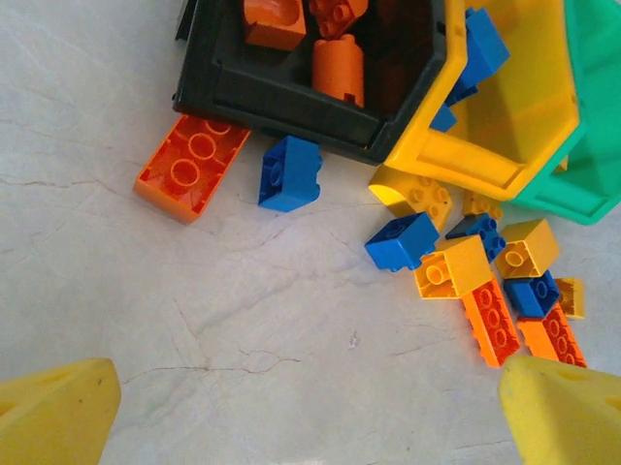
If the robot turned its wrist camera as little as possible so that the green bin located at (582, 194) just slipped out of view, would it turn left or right?
=> left
If the image were mirrored left to right before planning, on which side, left or right, would the flat orange-red plate located at (191, 167) appear?
=> right
